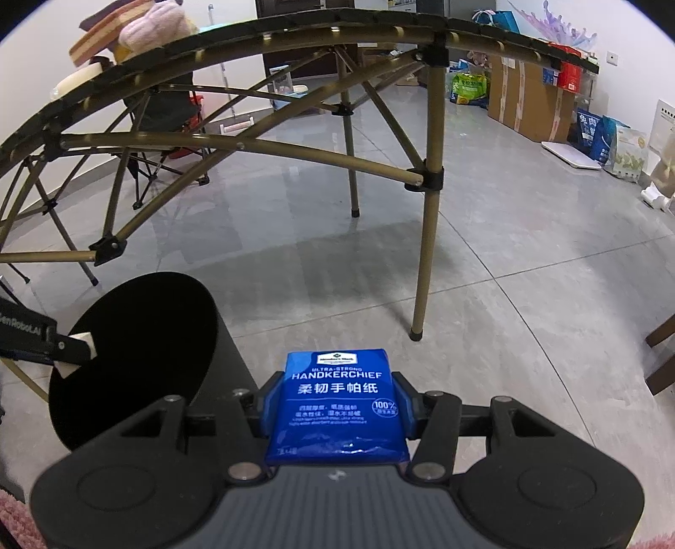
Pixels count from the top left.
(1) What's the distance from my viewpoint to the spot at pixel (94, 308)? No need to be exact.
Solution: approx. 28 cm
(2) The bin near (139, 338) or the blue handkerchief tissue pack near (338, 405), farther from camera?
Solution: the bin
(3) Work out how far the folding chair near (163, 114) is from the bin near (139, 338). No need to be exact.
Solution: approx. 123 cm
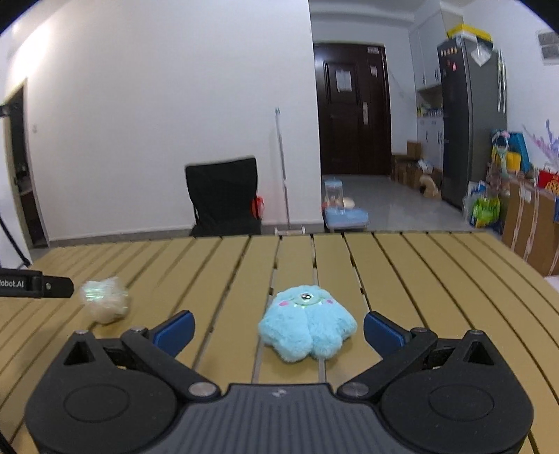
(4) What's the distance from my viewpoint to the spot at pixel (429, 237)? No need to be exact.
Solution: approx. 45 cm
(5) The spot at pixel (321, 392) or the spot at pixel (189, 365), farther from camera?
Solution: the spot at pixel (189, 365)
(6) Work out how far the blue plush toy near (307, 328) is from the spot at pixel (321, 392). No need to be exact.
Solution: approx. 17 cm
